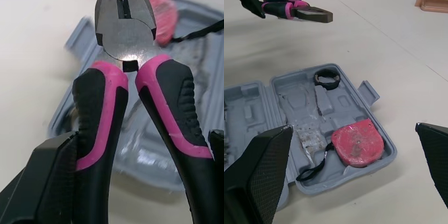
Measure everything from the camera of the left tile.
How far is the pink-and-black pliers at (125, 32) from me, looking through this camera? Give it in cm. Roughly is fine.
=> Seen from the camera, the pink-and-black pliers at (125, 32) lies at a depth of 11 centimetres.
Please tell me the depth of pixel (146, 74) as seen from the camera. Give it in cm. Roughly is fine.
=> Measured from the camera, pixel (146, 74) is 9 centimetres away.
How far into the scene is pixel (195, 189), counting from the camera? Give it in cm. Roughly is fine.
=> Pixel (195, 189) has a depth from the camera of 8 centimetres.
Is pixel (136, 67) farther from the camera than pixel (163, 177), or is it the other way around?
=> Out of pixel (136, 67) and pixel (163, 177), the one further from the camera is pixel (163, 177).
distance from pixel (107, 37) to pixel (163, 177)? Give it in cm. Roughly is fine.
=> Going straight from pixel (107, 37) to pixel (163, 177) covers 12 centimetres.
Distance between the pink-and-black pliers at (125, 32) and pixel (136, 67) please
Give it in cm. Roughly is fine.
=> In the real scene, the pink-and-black pliers at (125, 32) and pixel (136, 67) are separated by 2 centimetres, point to point.
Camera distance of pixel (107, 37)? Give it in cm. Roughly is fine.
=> Relative to the camera, pixel (107, 37) sits at a depth of 11 centimetres.
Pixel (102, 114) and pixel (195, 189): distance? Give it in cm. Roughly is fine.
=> Pixel (102, 114) and pixel (195, 189) are 4 centimetres apart.
